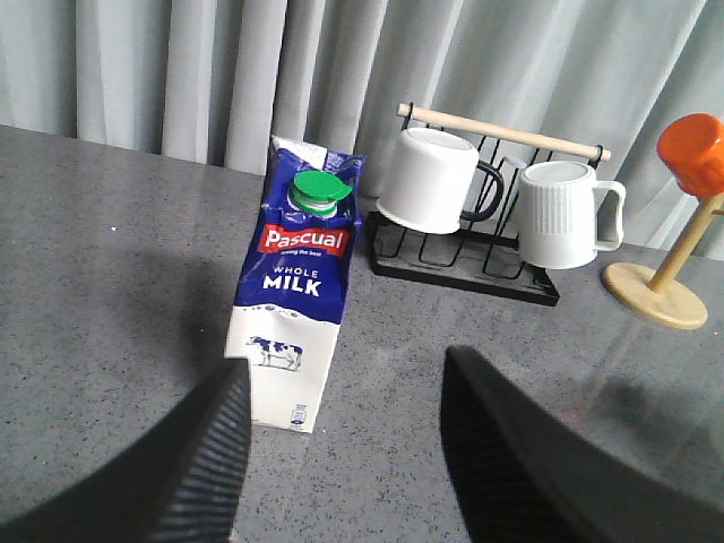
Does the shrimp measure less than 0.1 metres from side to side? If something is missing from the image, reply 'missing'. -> missing
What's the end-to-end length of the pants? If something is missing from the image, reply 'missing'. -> missing
